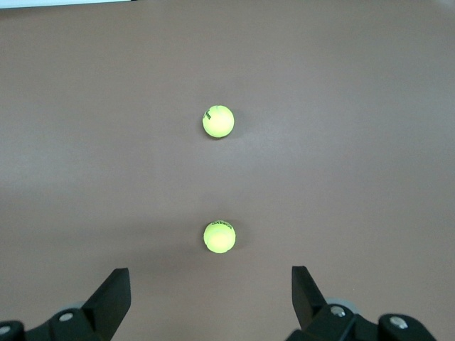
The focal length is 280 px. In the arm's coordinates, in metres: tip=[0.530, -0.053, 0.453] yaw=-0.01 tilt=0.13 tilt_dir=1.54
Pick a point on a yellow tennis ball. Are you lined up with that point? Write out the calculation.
Yellow tennis ball: at (218, 117)
Where the gripper would land: (222, 201)
Gap right in the image ≈ -0.005 m
Gap up in the image ≈ 0.176 m
Image right, in the arm's axes = (cos(yaw), sin(yaw)) = (cos(-0.01), sin(-0.01)) = (1.000, -0.010)
Image up, in the arm's axes = (-sin(yaw), cos(yaw)) = (0.010, 1.000)
Move = gap right × image right + gap up × image up = -0.005 × (1.000, -0.010) + 0.176 × (0.010, 1.000) = (-0.003, 0.176) m
New position = tip + move = (0.530, -0.053) + (-0.003, 0.176) = (0.527, 0.123) m
Distance to move = √((-0.003)² + 0.176²) = 0.176 m
Lined up (within 0.02 m)? 0.176 ≥ 0.02, so no
